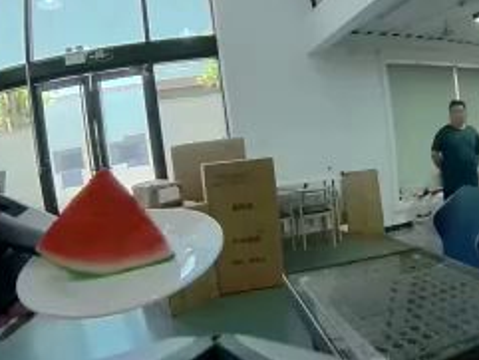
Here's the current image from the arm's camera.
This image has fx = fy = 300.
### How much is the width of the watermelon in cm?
About 6.2cm

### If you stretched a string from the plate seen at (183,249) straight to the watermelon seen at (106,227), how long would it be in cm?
About 5.7cm

